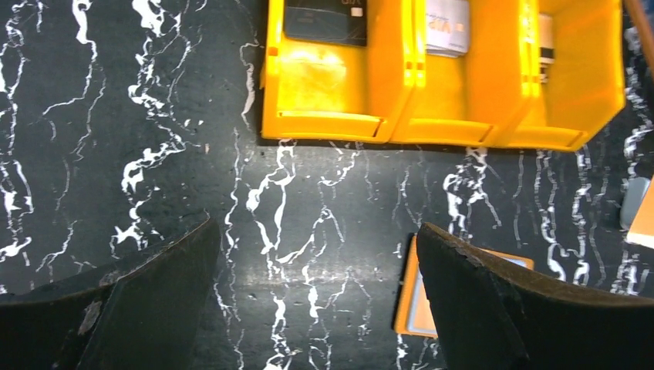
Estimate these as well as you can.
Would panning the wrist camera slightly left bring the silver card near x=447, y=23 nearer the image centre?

No

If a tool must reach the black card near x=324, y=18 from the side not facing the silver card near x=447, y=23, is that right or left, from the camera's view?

Left

